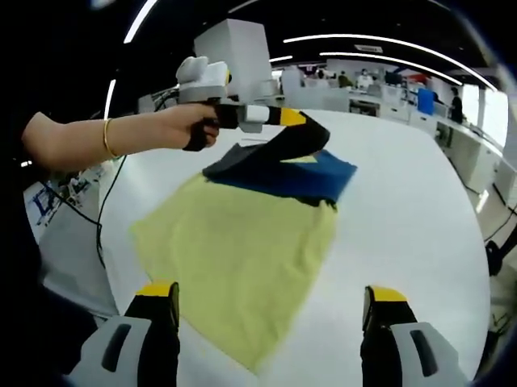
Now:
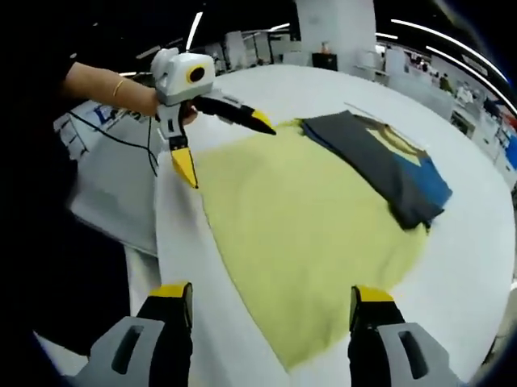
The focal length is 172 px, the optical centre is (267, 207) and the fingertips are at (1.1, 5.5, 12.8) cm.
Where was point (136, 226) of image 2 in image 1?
[97, 301]
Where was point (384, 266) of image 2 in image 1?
[300, 251]
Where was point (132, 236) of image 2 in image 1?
[96, 306]
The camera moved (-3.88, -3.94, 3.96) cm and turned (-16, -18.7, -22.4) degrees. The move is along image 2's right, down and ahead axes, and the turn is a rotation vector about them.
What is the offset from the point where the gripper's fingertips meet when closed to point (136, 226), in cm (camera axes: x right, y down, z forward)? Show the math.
Same point in image 1: (97, 301)
Lens distortion: too large to triangulate
Depth: about 21.1 cm
Right of the camera: about -20.7 cm
Down from the camera: about 3.1 cm
Offset = (right, down, depth) - fingertips = (-20.7, 3.1, 21.1) - (1.1, 5.5, 12.8) = (-21.8, -2.4, 8.3) cm
Between the fingers? no
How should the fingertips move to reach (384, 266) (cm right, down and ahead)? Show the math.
Same point in image 1: (300, 251)
Lens distortion: too large to triangulate
Depth: about 14.7 cm
Right of the camera: about 12.6 cm
Down from the camera: about 6.4 cm
Offset = (right, down, depth) - fingertips = (12.6, 6.4, 14.7) - (1.1, 5.5, 12.8) = (11.5, 0.9, 1.9) cm
Between the fingers? no
